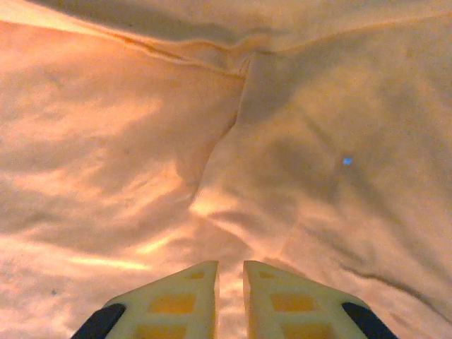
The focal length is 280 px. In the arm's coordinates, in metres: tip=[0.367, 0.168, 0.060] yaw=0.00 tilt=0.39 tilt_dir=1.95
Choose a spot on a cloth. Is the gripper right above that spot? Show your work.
Cloth: at (178, 134)
Going straight down, the gripper lands at: (244, 233)
Error right in the image ~ -0.032 m
Error up in the image ~ 0.049 m
Image right, in the arm's axes = (cos(yaw), sin(yaw)) = (cos(0.00), sin(0.00)) = (1.000, 0.000)
Image up, in the arm's axes = (-sin(yaw), cos(yaw)) = (0.000, 1.000)
Move = error right * image right + error up * image up = -0.032 * (1.000, 0.000) + 0.049 * (0.000, 1.000) = (-0.032, 0.049) m
Target = tip + move = (0.367, 0.168) + (-0.032, 0.049) = (0.335, 0.217) m
Length of the move = sqrt((-0.032)**2 + 0.049**2) = 0.059 m
Lined up (within 0.02 m)? 0.059 >= 0.02, so no
